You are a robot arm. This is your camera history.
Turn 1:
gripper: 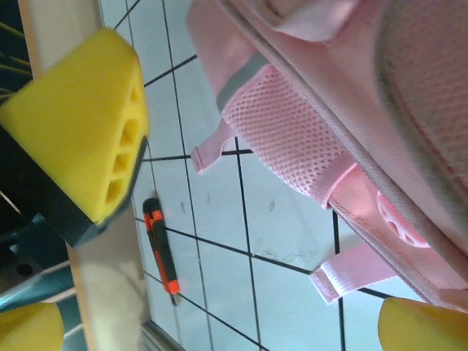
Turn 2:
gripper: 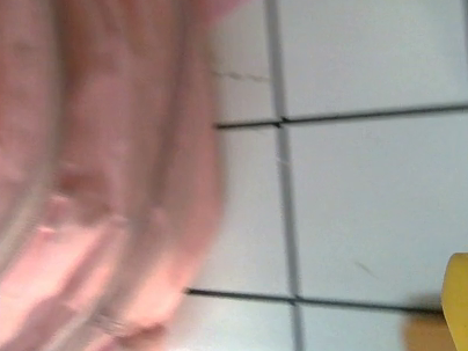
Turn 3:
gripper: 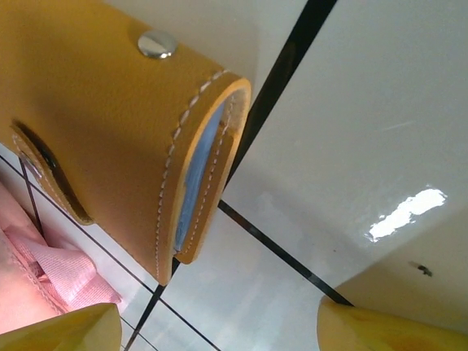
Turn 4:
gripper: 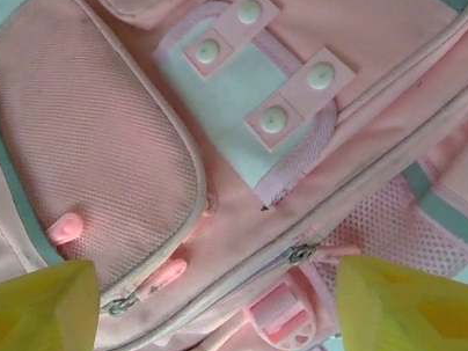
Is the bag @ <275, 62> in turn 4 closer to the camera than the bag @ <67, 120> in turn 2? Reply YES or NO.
NO
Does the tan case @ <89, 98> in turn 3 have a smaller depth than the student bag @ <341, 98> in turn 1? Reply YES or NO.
YES
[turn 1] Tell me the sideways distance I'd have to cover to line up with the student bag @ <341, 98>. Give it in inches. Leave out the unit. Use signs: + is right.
+2.0
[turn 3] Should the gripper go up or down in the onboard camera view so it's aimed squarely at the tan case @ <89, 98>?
up
